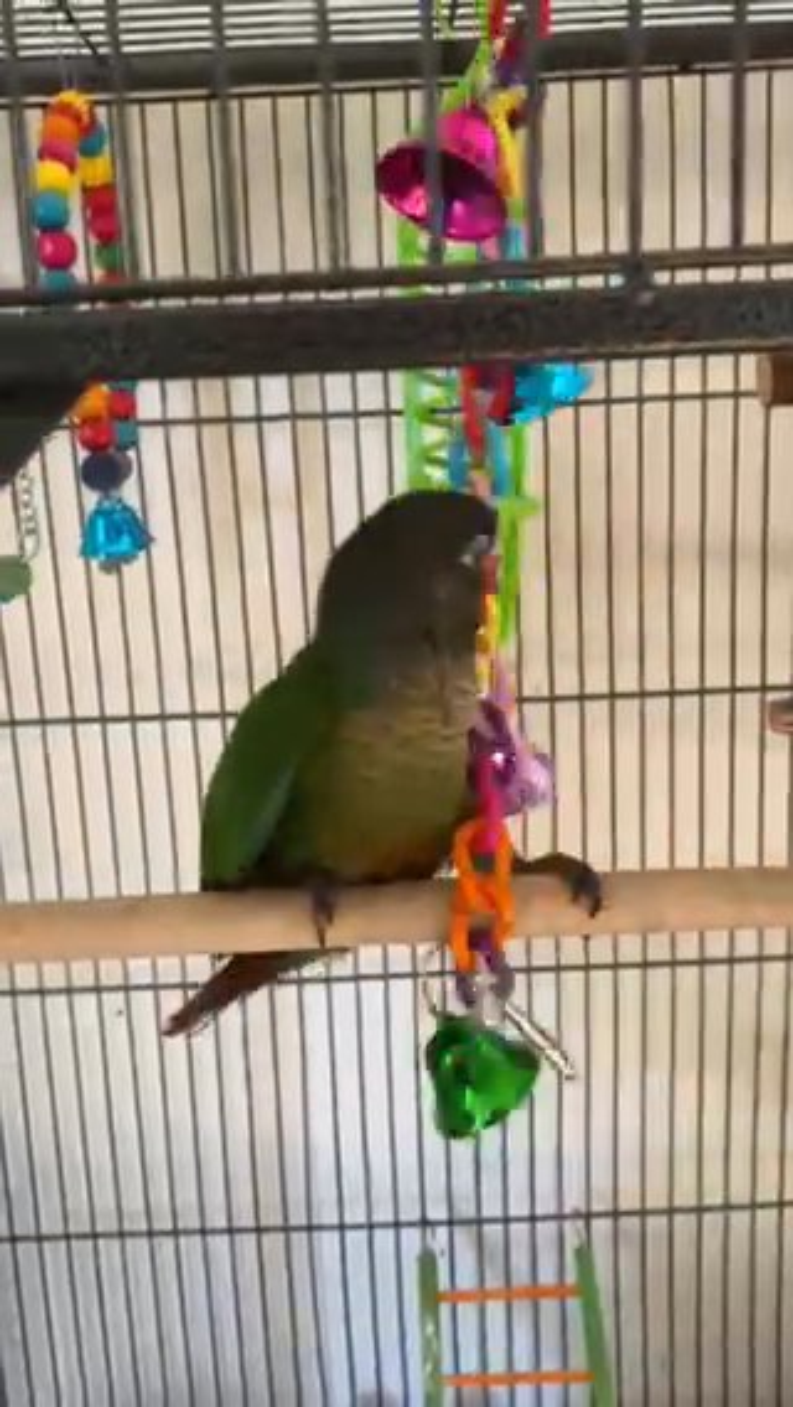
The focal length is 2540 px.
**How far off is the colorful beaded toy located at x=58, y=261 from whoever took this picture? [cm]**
~86.0 cm

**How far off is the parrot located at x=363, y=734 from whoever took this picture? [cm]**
~85.0 cm

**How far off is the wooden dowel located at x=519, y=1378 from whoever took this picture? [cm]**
~112.3 cm

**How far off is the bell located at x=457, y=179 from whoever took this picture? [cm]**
~77.4 cm

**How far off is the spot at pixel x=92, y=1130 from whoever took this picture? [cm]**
~126.4 cm

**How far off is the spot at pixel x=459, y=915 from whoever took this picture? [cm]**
~77.8 cm

